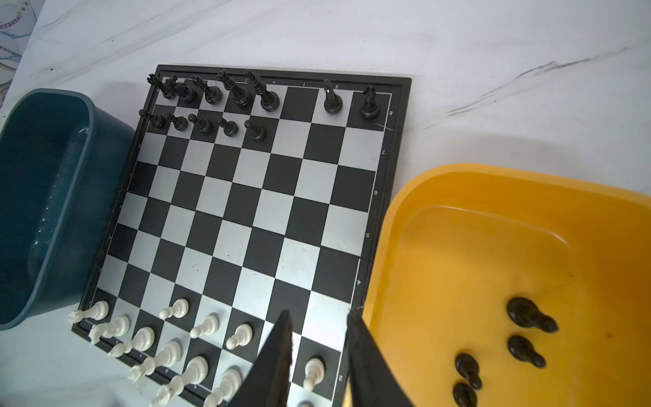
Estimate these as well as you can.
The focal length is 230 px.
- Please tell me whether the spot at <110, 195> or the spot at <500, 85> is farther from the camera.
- The spot at <110, 195>.
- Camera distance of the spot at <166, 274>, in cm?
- 24.1 centimeters.
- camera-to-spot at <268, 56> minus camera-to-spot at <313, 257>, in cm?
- 7.8 centimeters.
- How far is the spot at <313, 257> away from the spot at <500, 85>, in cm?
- 22.6 centimeters.
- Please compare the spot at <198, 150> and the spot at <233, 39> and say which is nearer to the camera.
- The spot at <198, 150>.
